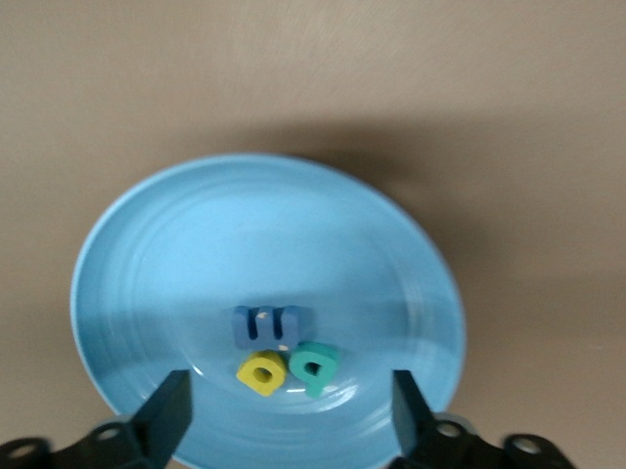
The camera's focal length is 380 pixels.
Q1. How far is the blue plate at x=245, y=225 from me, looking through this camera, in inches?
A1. Somewhere near 7 inches.

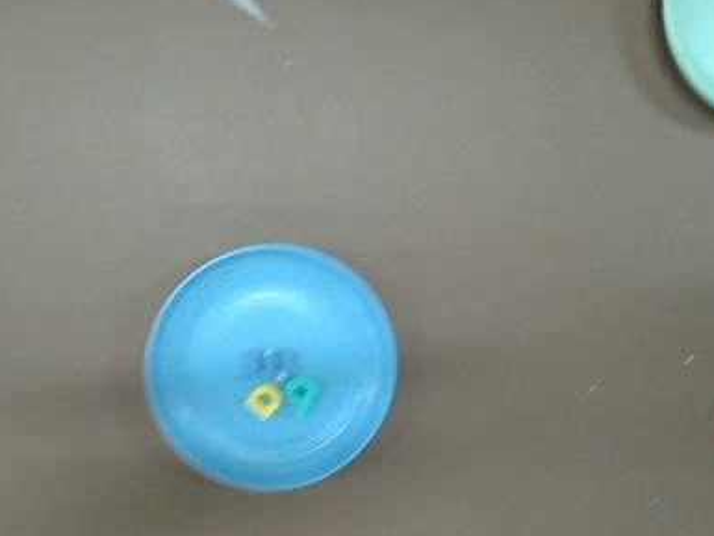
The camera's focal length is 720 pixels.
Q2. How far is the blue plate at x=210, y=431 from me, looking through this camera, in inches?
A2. Somewhere near 22 inches.

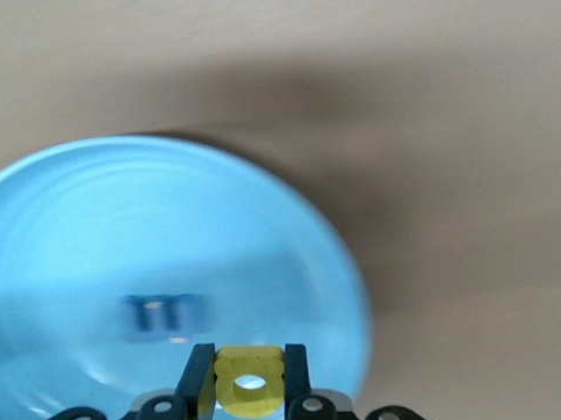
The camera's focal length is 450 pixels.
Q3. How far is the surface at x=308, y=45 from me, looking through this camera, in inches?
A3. Somewhere near 7 inches.

